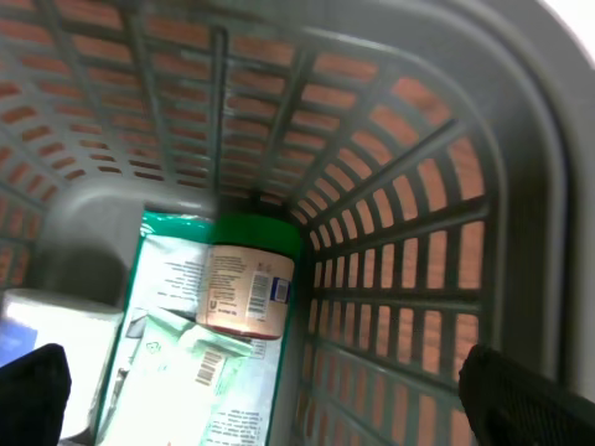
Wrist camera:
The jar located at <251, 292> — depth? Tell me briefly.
I'd say 27.2 cm.
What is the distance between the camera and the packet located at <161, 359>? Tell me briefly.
That's 29.5 cm.
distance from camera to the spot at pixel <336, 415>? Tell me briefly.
26.1 cm.
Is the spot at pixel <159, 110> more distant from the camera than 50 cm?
Nope.
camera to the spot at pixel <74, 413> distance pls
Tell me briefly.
25.0 cm or so.
